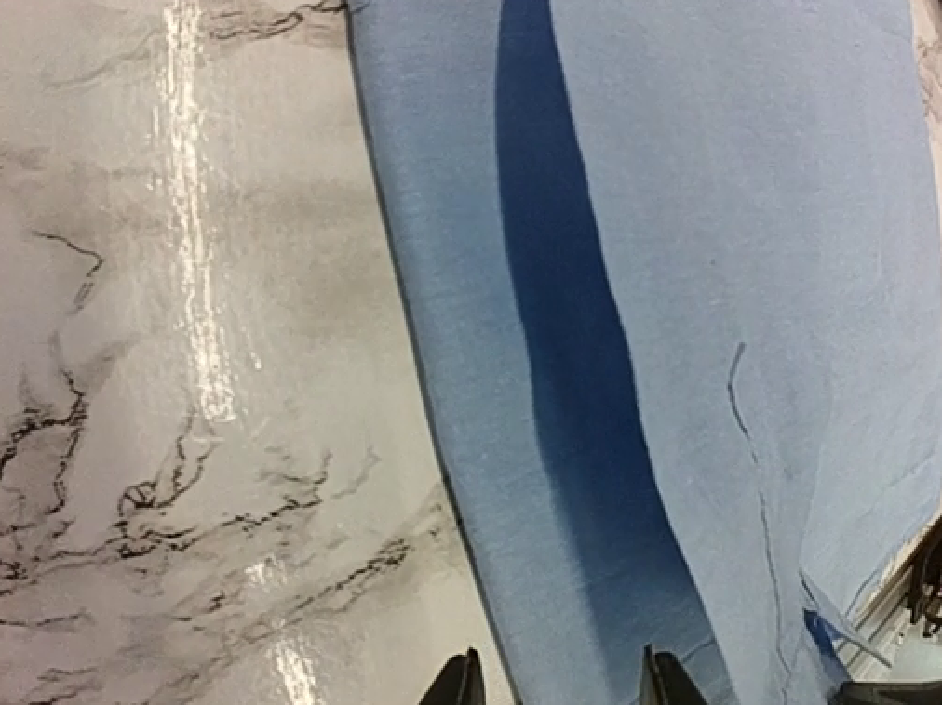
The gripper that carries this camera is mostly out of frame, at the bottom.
**Fingertips: closer than 6 centimeters to the cloth at [671, 283]?**
No.

